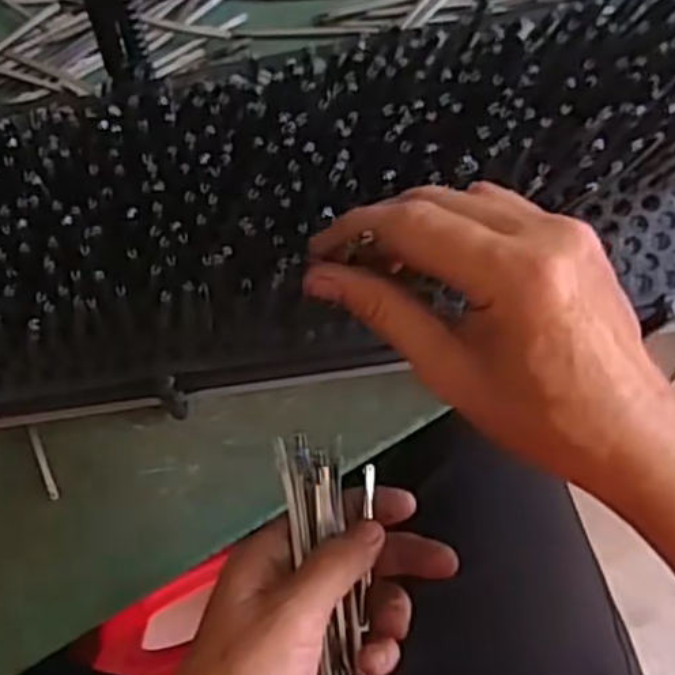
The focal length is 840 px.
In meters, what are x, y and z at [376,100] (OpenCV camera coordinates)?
(0.013, -0.095, 0.354)

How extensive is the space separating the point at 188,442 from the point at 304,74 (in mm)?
195

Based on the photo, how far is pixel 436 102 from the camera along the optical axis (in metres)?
0.36

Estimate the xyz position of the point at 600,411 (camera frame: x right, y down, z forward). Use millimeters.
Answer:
(78, 23, 281)

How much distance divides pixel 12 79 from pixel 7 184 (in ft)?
0.56

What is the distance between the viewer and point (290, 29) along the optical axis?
19.47 inches

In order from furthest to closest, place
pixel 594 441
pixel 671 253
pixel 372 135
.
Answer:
1. pixel 671 253
2. pixel 372 135
3. pixel 594 441

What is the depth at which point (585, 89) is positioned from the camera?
14.25 inches

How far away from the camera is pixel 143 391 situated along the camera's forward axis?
1.192 feet

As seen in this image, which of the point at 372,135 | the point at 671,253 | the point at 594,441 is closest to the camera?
the point at 594,441

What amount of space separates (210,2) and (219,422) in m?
0.24

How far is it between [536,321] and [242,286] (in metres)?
0.12

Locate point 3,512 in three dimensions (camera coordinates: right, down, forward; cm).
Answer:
(-17.8, 9.3, 42.1)

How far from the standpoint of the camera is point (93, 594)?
0.42m

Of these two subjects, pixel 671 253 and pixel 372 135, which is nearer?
pixel 372 135

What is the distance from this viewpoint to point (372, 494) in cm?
36.8

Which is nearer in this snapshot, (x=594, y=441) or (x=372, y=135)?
(x=594, y=441)

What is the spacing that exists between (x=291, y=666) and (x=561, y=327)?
153mm

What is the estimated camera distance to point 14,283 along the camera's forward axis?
324 millimetres

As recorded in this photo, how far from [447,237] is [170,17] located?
0.29m

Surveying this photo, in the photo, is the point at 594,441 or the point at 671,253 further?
the point at 671,253

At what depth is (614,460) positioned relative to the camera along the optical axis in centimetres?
28.6

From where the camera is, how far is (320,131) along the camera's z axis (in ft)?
1.14
